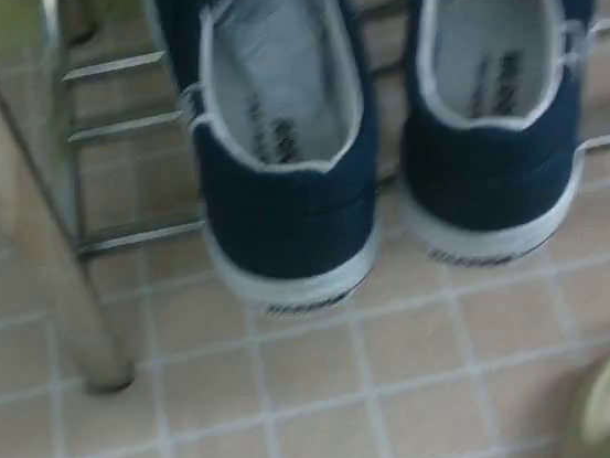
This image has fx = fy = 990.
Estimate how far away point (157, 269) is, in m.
0.507
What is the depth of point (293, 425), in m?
0.457
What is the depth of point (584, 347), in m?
0.461
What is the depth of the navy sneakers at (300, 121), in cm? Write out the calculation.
Real size ≈ 6.6 cm
Opposite edges: (194, 146), (372, 105)
Apparent size = √((372 − 194)² + (146 − 105)²) = 183 px
Depth = focal length × real size ÷ apparent size = 990 × 6.6 ÷ 183 = 35.7 cm
